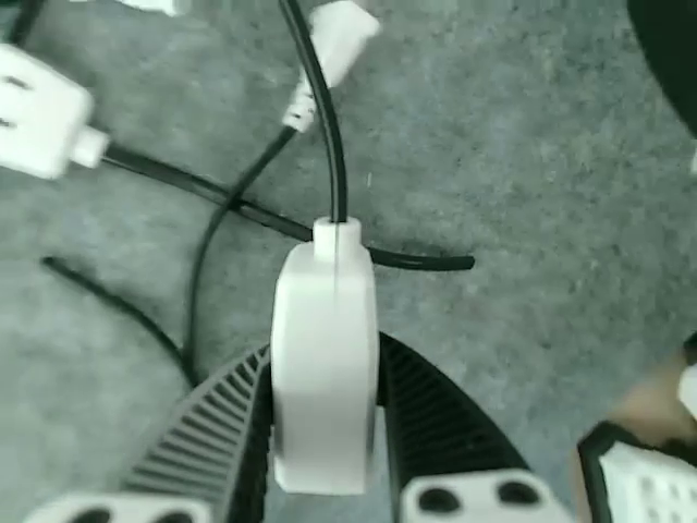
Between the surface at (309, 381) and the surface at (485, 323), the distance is 9 centimetres.
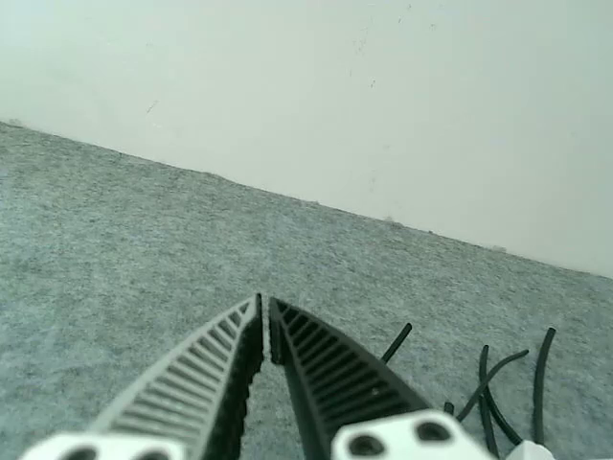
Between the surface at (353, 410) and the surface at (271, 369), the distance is 17 centimetres.
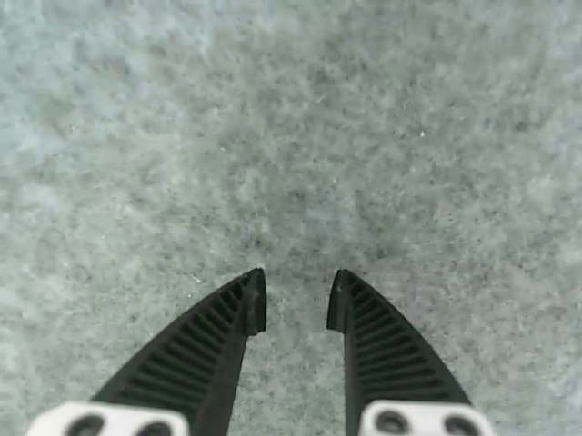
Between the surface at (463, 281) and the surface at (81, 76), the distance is 13 centimetres.
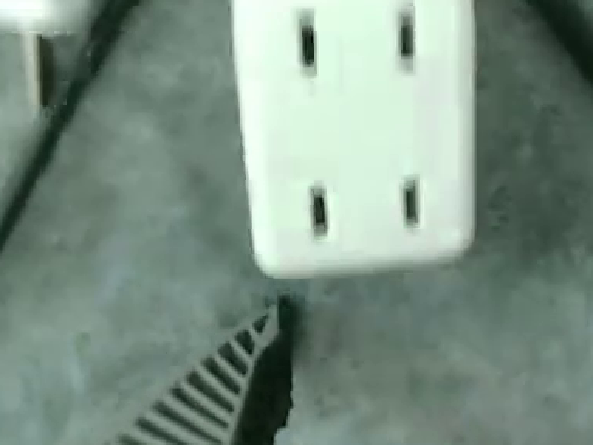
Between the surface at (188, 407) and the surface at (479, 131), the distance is 6 centimetres.
